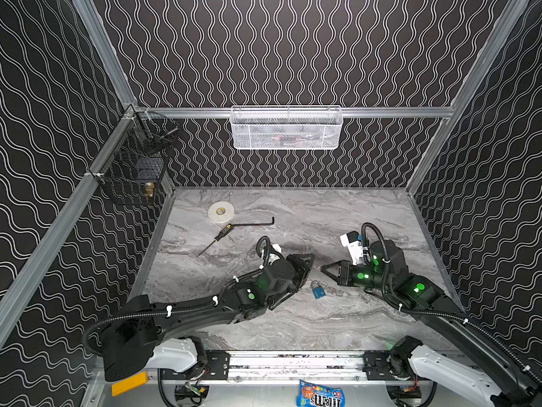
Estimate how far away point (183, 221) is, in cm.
109.8
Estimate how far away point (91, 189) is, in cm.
69.5
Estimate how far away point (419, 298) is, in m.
0.521
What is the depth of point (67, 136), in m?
0.653
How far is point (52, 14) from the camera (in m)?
0.615
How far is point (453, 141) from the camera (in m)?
0.973
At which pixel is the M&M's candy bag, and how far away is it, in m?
(309, 394), 0.702 m
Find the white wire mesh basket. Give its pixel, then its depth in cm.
(289, 127), 61.4 cm
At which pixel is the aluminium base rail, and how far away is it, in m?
(282, 367), 0.769 m
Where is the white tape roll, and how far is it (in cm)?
(221, 211), 113.2 cm
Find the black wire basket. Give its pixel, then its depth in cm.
(132, 169), 95.1 cm
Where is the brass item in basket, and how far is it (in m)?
(149, 185), 0.825 m
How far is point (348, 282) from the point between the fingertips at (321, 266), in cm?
10.8
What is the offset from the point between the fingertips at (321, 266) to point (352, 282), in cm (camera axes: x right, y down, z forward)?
6.6, 2.4, -8.2
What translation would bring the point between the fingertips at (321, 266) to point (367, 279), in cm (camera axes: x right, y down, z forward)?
9.4, 1.1, -11.0
